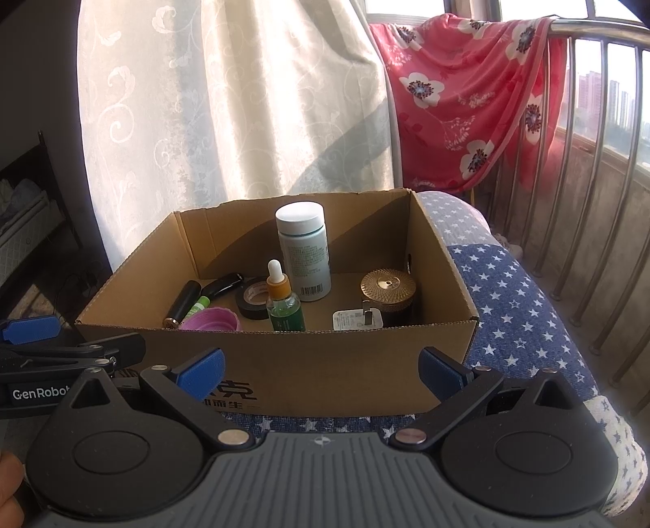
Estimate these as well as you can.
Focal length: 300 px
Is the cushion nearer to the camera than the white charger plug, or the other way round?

white charger plug

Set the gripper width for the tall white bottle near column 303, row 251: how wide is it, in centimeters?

5.0

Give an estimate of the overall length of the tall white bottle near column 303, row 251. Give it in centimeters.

11.5

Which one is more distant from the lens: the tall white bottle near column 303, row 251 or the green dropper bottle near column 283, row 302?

tall white bottle

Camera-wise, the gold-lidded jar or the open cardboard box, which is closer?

open cardboard box

